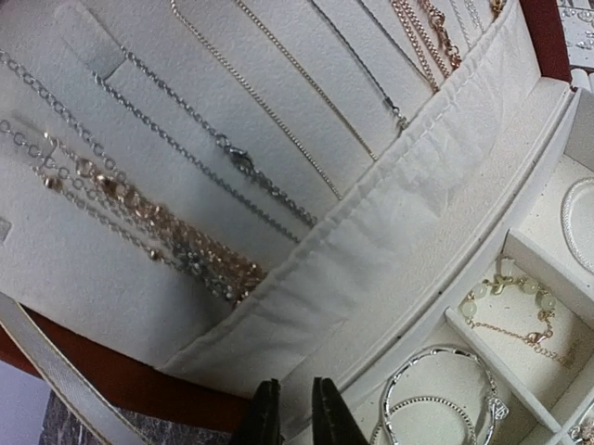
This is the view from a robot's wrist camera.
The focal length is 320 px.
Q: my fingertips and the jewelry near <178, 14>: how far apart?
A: 110 mm
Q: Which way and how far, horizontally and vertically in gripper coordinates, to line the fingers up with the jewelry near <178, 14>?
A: left: 27 mm, then up: 106 mm
